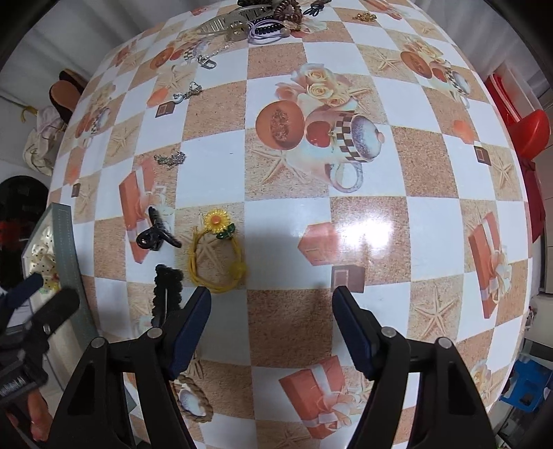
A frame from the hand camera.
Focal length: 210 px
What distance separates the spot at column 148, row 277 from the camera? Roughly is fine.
The spot at column 148, row 277 appears at a camera distance of 7 inches.
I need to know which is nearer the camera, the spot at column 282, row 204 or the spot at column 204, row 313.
Depth-wise, of the spot at column 282, row 204 and the spot at column 204, row 313, the nearer is the spot at column 204, row 313.
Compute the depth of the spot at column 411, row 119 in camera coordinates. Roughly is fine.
The spot at column 411, row 119 appears at a camera distance of 6 inches.
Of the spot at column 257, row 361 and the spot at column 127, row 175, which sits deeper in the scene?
Comparing the spot at column 127, row 175 and the spot at column 257, row 361, the more distant object is the spot at column 127, row 175.
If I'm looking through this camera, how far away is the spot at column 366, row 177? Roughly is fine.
From the lens, the spot at column 366, row 177 is about 6 inches away.
